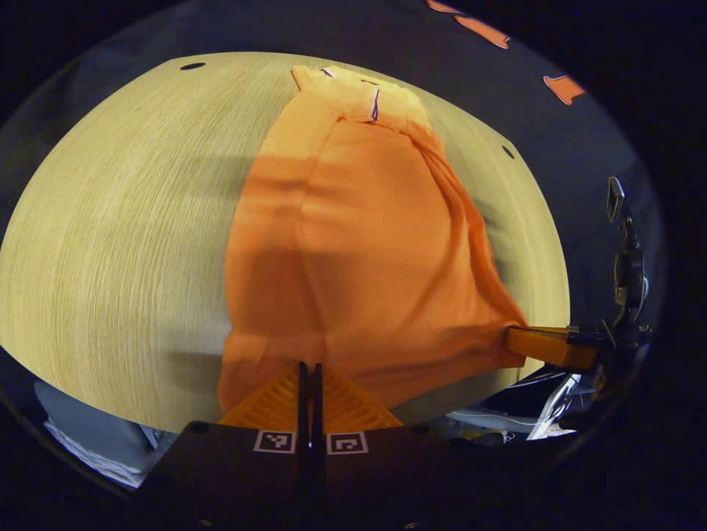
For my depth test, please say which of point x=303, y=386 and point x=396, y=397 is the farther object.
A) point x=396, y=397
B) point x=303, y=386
A)

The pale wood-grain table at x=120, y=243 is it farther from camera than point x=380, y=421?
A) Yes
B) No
A)

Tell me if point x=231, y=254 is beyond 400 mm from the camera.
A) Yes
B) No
B)

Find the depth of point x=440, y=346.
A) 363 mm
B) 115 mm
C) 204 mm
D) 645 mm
C)

